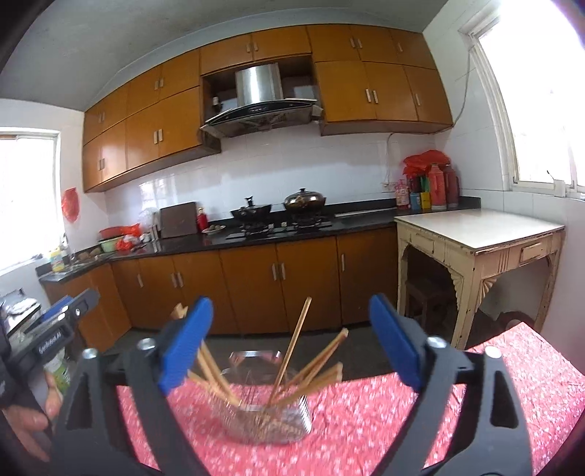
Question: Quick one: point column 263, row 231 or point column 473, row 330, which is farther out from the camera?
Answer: Point column 263, row 231.

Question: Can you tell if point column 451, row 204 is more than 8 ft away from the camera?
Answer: No.

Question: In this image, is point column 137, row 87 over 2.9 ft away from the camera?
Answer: Yes.

